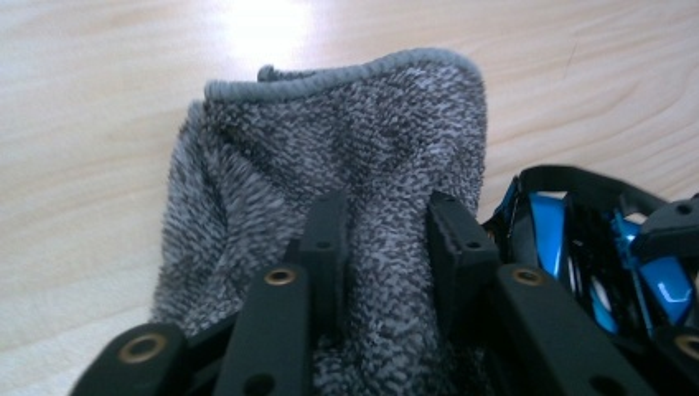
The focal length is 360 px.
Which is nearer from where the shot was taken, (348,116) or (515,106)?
(348,116)

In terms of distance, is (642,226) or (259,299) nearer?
(259,299)

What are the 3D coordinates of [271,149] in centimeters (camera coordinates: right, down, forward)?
(-2.1, -1.3, 9.7)

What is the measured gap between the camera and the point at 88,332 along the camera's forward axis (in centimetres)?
9.8

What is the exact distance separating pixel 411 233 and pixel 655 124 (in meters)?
0.200

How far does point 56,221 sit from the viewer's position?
0.110 m

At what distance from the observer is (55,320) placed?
0.321 ft

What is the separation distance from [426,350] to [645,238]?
7.4 cm

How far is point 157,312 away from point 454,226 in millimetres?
77

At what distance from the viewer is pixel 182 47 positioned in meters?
0.156

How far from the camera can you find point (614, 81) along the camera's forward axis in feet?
0.697

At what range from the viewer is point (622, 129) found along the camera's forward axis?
19.1 centimetres

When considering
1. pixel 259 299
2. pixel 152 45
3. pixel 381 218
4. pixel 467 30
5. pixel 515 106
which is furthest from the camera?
pixel 467 30

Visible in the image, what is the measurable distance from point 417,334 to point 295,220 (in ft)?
0.139

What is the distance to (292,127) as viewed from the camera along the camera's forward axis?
9.6cm

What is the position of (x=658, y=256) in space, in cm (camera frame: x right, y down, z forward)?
(9.1, 1.7, 10.4)

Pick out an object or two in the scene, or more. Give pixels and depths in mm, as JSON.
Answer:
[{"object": "grey knitted cloth", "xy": [347, 131], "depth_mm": 96}]

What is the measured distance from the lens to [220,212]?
98 millimetres
